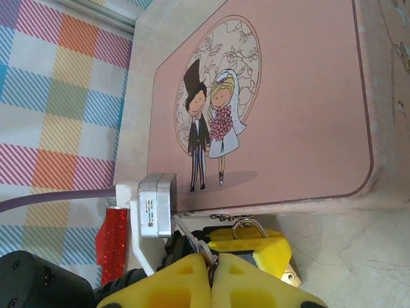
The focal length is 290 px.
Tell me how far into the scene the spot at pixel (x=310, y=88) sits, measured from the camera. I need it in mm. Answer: about 157 millimeters
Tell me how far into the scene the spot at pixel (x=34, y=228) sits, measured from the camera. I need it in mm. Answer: about 642 millimeters
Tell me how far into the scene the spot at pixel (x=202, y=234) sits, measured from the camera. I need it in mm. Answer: about 243 millimeters
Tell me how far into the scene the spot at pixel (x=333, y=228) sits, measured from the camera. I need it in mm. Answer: about 223 millimeters
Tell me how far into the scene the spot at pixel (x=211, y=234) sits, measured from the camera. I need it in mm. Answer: about 242 millimeters
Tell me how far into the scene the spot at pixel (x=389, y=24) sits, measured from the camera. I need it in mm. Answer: about 163 millimeters
